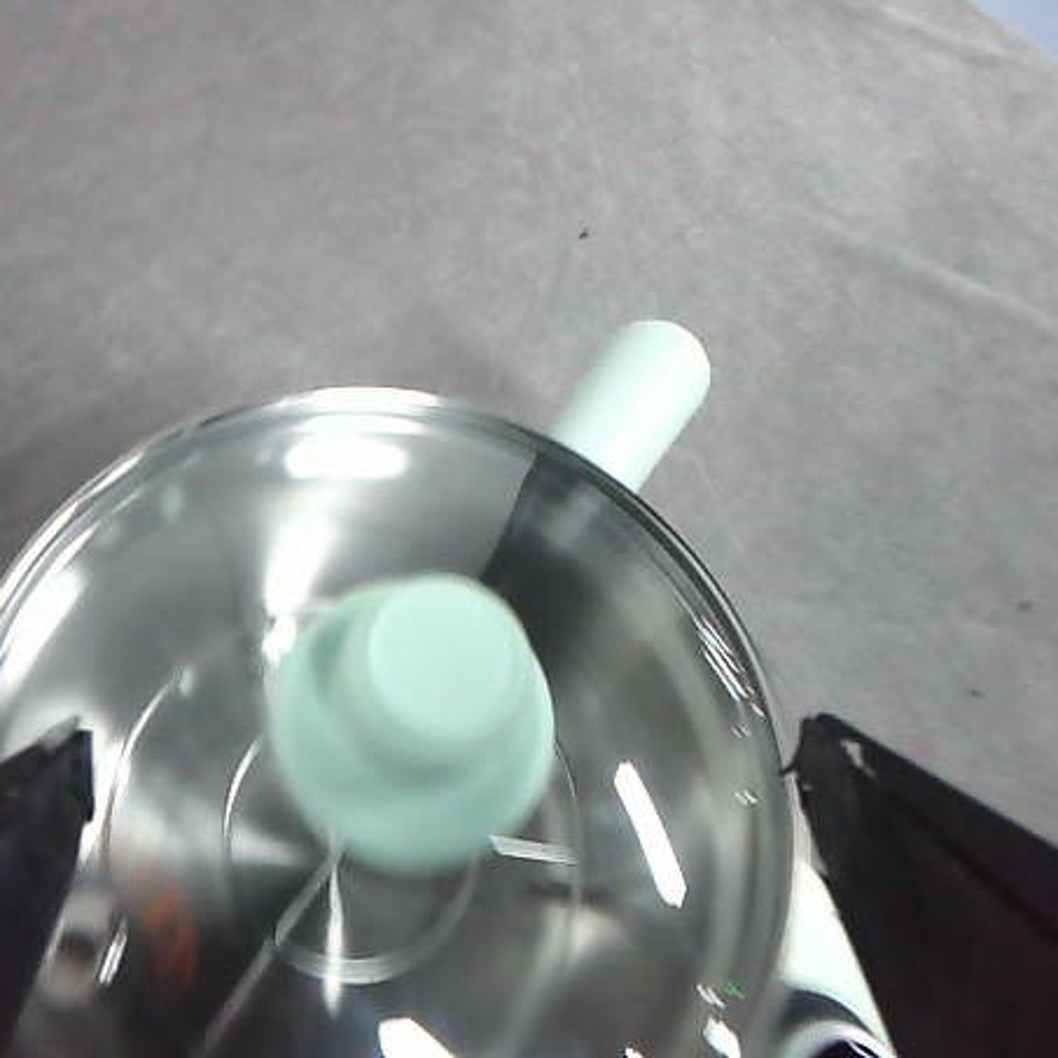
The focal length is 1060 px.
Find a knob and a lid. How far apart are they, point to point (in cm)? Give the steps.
Knob: at (412, 720), depth ≈ 16.1 cm
Lid: at (363, 734), depth ≈ 16.7 cm
Difference across the image ≈ 0.9 cm
Depth difference = 16.7 − 16.1 = 0.6 cm
Total distance = √(difference across the image² + depth difference²) = √(0.9² + 0.6²) = 1.1 cm
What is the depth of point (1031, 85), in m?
0.63
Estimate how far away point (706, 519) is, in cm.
42.2
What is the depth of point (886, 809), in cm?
9.9
